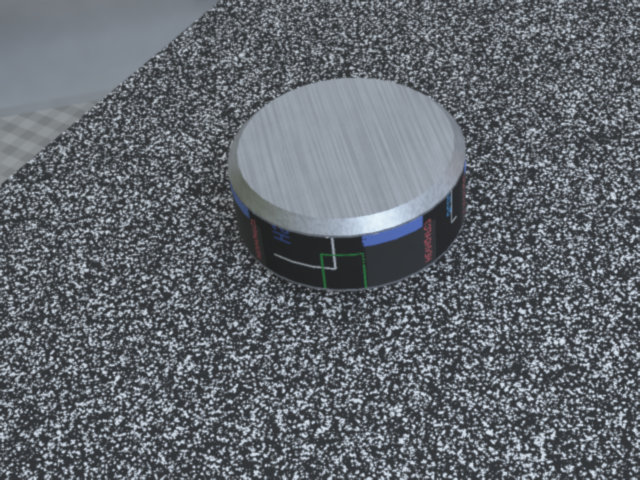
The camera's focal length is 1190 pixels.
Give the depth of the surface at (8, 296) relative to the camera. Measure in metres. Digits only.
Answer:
0.432
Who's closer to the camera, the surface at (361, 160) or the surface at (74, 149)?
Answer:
surface at (361, 160)
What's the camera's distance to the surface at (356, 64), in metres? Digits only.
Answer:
0.514
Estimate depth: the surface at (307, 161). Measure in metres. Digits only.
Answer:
0.417
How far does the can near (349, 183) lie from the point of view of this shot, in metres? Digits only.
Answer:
0.407
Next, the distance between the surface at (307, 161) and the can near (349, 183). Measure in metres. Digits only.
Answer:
0.019
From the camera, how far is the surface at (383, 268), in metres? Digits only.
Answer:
0.408
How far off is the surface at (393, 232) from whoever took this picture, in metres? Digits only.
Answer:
0.397
